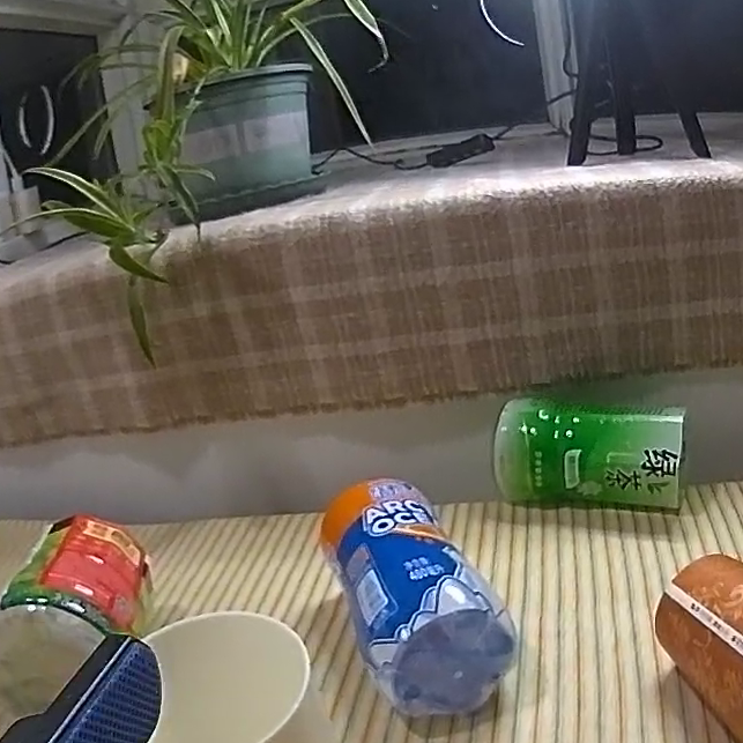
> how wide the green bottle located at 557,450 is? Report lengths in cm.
Measured across, the green bottle located at 557,450 comes to 6.0 cm.
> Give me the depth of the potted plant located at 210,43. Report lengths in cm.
Seen from the camera, the potted plant located at 210,43 lies at a depth of 50.6 cm.
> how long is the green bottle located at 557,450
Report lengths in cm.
The true length of the green bottle located at 557,450, not its pixel size, is 11.3 cm.
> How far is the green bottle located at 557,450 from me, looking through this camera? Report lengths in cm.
The green bottle located at 557,450 appears at a camera distance of 42.3 cm.
